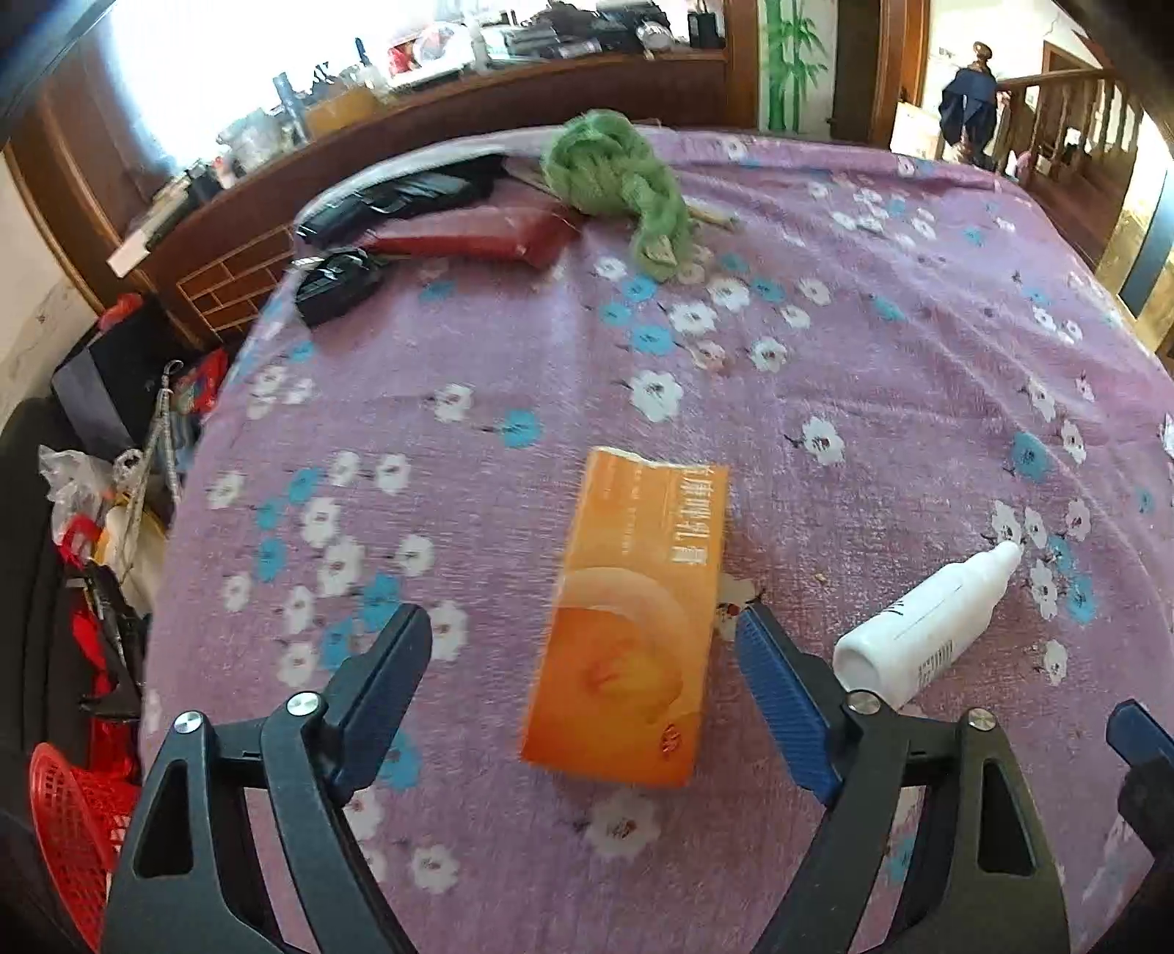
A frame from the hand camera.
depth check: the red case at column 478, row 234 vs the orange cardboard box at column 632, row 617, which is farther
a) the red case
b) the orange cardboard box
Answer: a
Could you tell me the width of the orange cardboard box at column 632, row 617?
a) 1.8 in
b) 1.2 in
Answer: a
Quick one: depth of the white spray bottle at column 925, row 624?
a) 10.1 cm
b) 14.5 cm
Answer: a
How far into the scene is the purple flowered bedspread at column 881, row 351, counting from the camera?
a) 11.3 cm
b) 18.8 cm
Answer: b
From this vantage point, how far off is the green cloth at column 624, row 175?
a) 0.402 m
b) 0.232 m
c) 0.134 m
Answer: b
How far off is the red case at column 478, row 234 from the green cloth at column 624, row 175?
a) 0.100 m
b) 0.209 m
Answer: a
